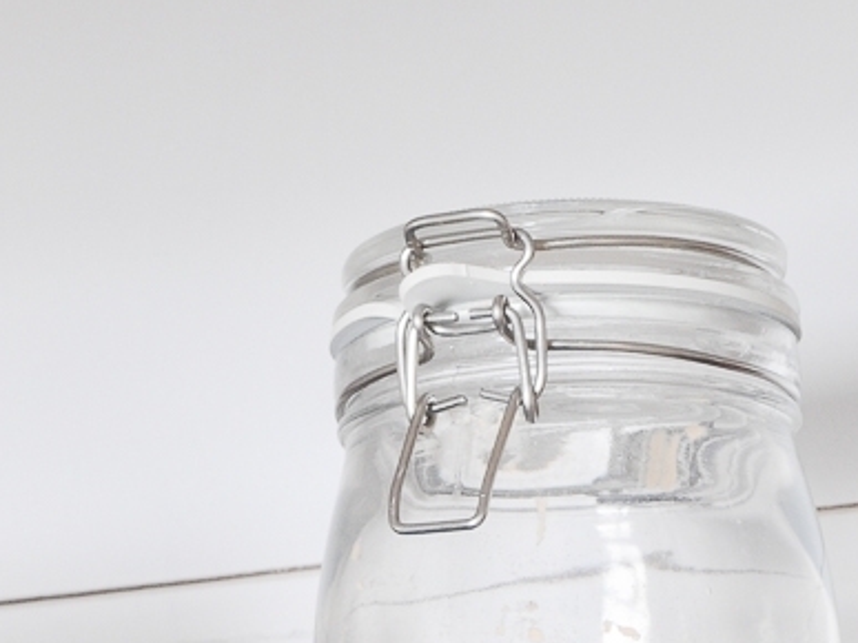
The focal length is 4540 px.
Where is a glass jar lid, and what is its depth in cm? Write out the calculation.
Position in the image: (568, 293)
Endpoints: (344, 298), (788, 287)
Span in pixels = sqrt((788 - 344)**2 + (298 - 287)**2) = 444 px
True span ~ 10.0 cm
Distance from the camera = focal length * true span / span in pixels = 4540 * 10.0 / 444 = 102.3 cm
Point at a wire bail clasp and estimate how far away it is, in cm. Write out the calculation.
Position in the image: (460, 322)
Endpoints: (446, 528), (482, 207)
Span in pixels = sqrt((482 - 446)**2 + (528 - 207)**2) = 323 px
True span ~ 7.1 cm
Distance from the camera = focal length * true span / span in pixels = 4540 * 7.1 / 323 = 99.8 cm
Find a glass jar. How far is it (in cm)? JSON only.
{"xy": [570, 491], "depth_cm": 101.6}
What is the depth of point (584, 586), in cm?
100.6
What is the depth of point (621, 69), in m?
1.224
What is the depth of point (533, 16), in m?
1.231
